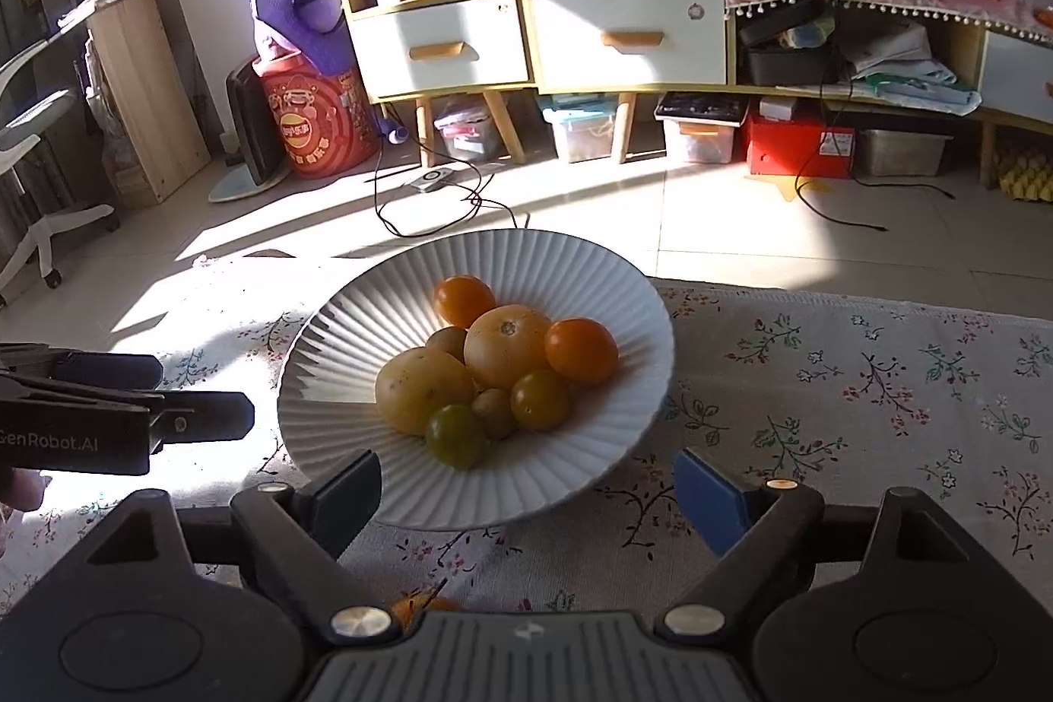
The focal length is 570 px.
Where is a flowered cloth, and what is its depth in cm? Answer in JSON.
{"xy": [874, 402], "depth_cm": 26.3}
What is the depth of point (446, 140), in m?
1.238
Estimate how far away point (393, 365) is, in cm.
27.9
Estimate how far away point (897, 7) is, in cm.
75.1
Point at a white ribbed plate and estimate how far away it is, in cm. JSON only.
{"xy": [350, 341], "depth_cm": 32.2}
